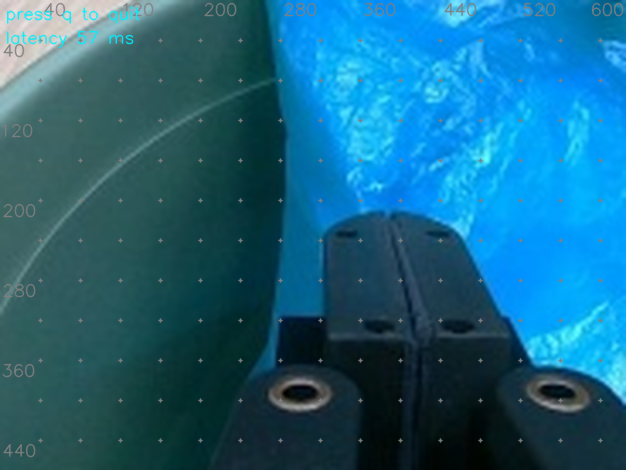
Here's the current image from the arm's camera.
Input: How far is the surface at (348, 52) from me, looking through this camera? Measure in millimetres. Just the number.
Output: 159
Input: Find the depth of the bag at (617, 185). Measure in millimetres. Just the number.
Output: 145
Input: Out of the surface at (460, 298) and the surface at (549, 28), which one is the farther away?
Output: surface at (549, 28)
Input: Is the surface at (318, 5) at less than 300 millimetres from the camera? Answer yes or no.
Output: Yes.
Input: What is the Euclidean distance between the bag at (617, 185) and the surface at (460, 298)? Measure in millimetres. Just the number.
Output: 72
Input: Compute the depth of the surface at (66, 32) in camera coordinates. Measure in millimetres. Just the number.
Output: 479
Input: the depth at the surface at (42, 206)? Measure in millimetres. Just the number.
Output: 160
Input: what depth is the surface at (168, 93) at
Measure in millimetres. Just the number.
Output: 178
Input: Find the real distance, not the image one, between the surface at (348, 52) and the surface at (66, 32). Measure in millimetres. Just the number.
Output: 373
